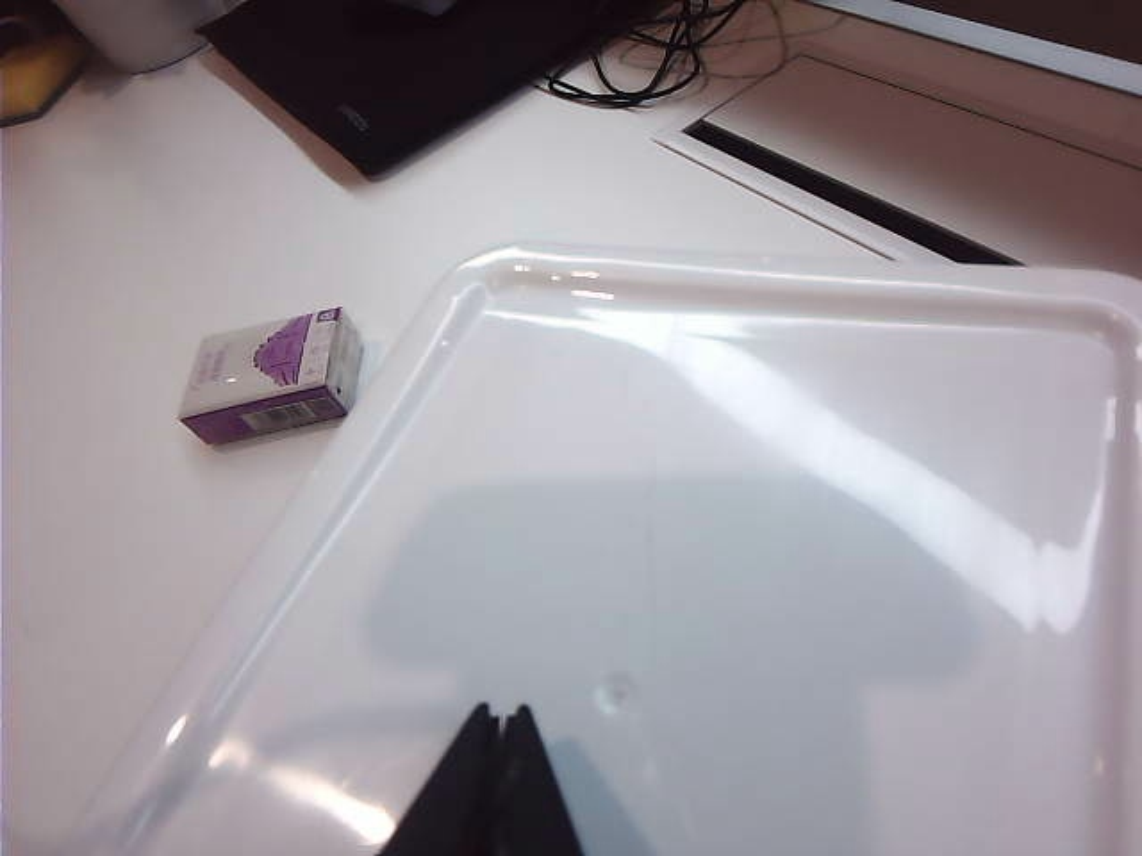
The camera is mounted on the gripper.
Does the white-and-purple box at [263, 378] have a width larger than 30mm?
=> Yes
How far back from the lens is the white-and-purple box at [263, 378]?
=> Roughly 38cm from the viewpoint.
